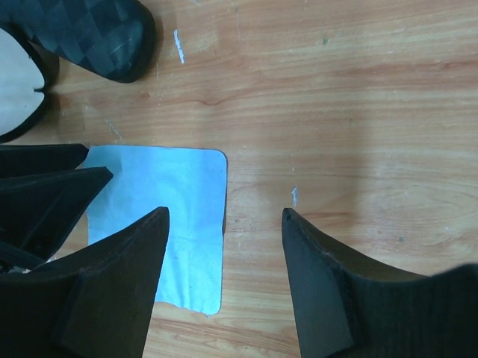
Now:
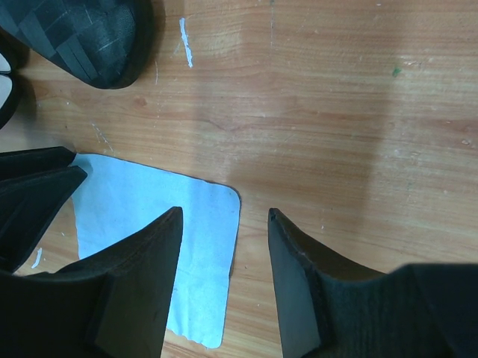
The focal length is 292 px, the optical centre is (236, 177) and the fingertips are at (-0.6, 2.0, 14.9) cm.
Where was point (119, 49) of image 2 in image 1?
[132, 46]
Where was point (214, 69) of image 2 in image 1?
[200, 61]
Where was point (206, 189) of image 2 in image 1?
[198, 155]
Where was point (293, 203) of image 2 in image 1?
[268, 153]
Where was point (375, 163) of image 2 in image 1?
[324, 108]
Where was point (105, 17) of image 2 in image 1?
[122, 25]
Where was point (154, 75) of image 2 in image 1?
[156, 73]
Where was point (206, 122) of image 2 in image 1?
[196, 102]
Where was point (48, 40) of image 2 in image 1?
[80, 48]
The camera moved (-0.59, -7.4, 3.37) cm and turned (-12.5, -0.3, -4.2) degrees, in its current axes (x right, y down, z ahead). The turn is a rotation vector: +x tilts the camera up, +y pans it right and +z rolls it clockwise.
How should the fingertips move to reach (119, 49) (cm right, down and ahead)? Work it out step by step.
Match in image 1: (132, 46)
Lens distortion: small
With the camera's turn undone = (132, 46) rotated by (12.5, 0.3, 4.2) degrees = (133, -49)
Parallax in y = -49 - 49 = -98 px
Pixels from centre = -49 - 177 = -226 px
Depth = (focal length * move down - pixels from centre * move ahead) / parallax = (292 * (-7.4) - (-226) * 3.37) / (-98) = (-2160.8 - (-761.62)) / (-98) = -1399.18 / (-98) = 14.3 cm
Right of the camera = (x - centre x) * depth / focal length = (119 - 236) * 14.3 / 292 = -5.7 cm
Down from the camera = (y - centre y) * depth / focal length = (49 - 177) * 14.3 / 292 = -6.3 cm
Offset = (right, down, depth) - fingertips = (-5.7, -6.3, 14.3) - (-0.6, 2.0, 14.9) = (-5.1, -8.3, -0.6) cm
Between the fingers? no
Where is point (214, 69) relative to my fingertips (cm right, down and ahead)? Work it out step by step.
Match in image 1: (200, 61)
Lens distortion: small
With the camera's turn undone = (200, 61) rotated by (12.5, 0.3, 4.2) degrees = (209, -24)
Parallax in y = -24 - 69 = -93 px
Pixels from centre = -24 - 177 = -201 px
Depth = (focal length * move down - pixels from centre * move ahead) / parallax = (292 * (-7.4) - (-201) * 3.37) / (-93) = (-2160.8 - (-677.37)) / (-93) = -1483.43 / (-93) = 16.0 cm
Right of the camera = (x - centre x) * depth / focal length = (214 - 236) * 16.0 / 292 = -1.2 cm
Down from the camera = (y - centre y) * depth / focal length = (69 - 177) * 16.0 / 292 = -5.9 cm
Offset = (right, down, depth) - fingertips = (-1.2, -5.9, 16.0) - (-0.6, 2.0, 14.9) = (-0.6, -7.9, 1.1) cm
Between the fingers? no
